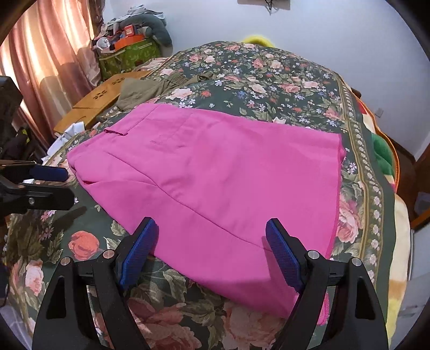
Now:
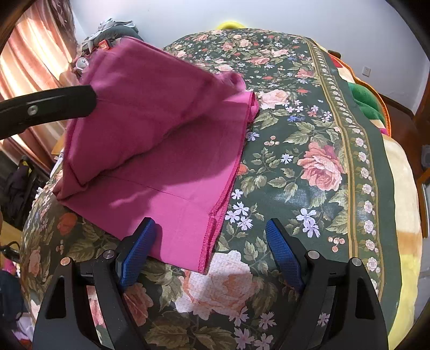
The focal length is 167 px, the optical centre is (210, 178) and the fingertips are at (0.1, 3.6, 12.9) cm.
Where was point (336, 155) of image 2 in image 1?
[357, 211]
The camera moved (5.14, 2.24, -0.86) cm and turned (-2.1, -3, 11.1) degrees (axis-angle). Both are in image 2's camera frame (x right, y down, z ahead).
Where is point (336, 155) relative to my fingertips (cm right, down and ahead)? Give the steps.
In image 1: (357, 211)
Lens distortion: too large to triangulate
Depth ~ 13.3 cm
Right of the camera ~ 12.9 cm
Down from the camera ~ -2.4 cm
From the fingertips = (right, down, depth) - fingertips = (12.9, -2.4, 13.3) - (0.1, 3.6, 12.9) = (12.8, -6.0, 0.4) cm
Would closing now pinch that exact spot? no
